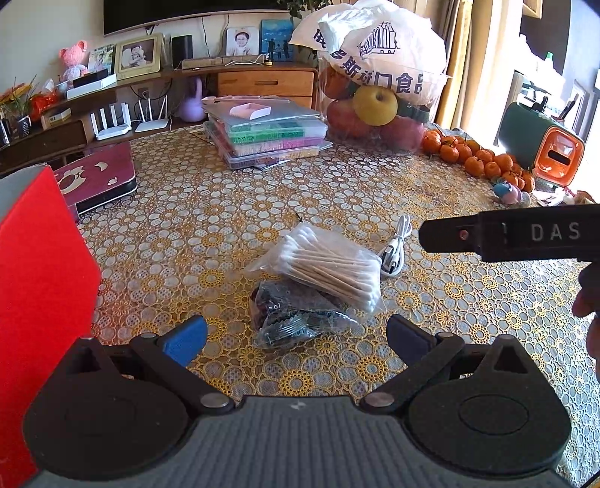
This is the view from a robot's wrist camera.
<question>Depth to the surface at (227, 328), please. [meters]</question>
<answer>0.179m.</answer>
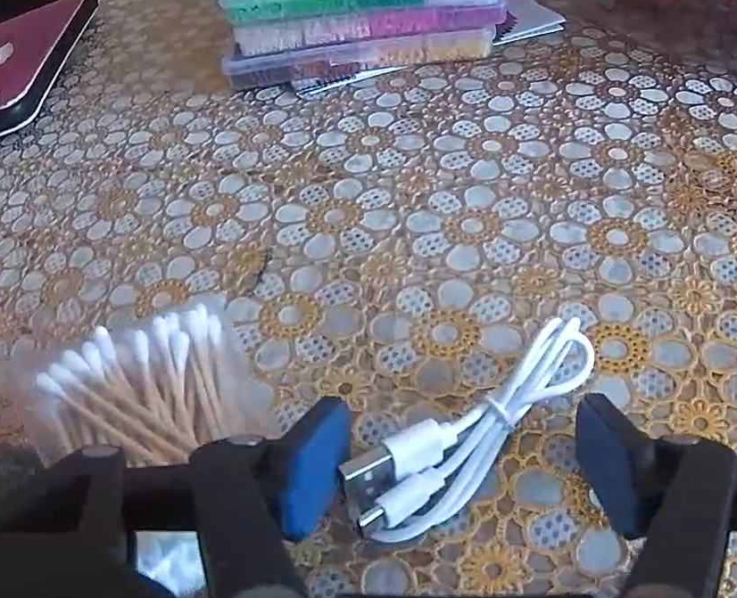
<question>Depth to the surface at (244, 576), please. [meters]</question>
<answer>0.064m.</answer>
